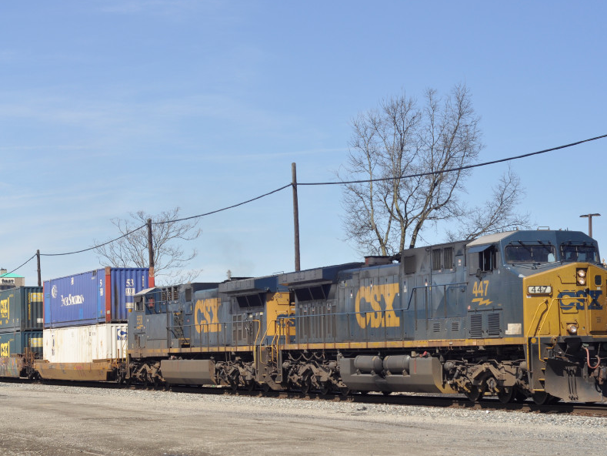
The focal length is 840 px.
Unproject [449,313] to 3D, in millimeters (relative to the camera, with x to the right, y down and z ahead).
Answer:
(3428, 2014, 19741)

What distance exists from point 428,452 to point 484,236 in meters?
8.79

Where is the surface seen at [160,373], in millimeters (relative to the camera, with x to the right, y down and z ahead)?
(-5281, 5382, 30922)

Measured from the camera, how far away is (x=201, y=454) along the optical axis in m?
11.4

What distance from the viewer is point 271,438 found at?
1307cm

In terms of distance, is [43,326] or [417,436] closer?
[417,436]

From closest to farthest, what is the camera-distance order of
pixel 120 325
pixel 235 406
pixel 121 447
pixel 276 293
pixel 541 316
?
pixel 121 447, pixel 541 316, pixel 235 406, pixel 276 293, pixel 120 325

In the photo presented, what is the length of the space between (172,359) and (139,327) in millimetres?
2782

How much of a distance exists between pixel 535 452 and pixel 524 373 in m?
6.57

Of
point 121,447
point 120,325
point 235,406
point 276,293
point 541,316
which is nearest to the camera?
point 121,447

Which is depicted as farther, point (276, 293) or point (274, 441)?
point (276, 293)

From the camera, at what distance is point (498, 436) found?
44.3 ft

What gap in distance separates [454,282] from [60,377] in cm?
2163

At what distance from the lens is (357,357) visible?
877 inches

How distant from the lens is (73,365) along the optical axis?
34736mm

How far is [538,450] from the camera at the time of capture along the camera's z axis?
11761mm

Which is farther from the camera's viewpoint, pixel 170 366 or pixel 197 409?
pixel 170 366

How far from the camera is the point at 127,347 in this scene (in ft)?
107

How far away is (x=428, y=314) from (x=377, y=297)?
210cm

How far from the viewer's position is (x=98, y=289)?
1338 inches

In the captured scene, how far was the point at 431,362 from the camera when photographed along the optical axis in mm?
19845

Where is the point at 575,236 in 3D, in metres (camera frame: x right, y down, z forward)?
(6.08, 0.20, 18.86)

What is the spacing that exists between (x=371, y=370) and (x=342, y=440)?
914 cm
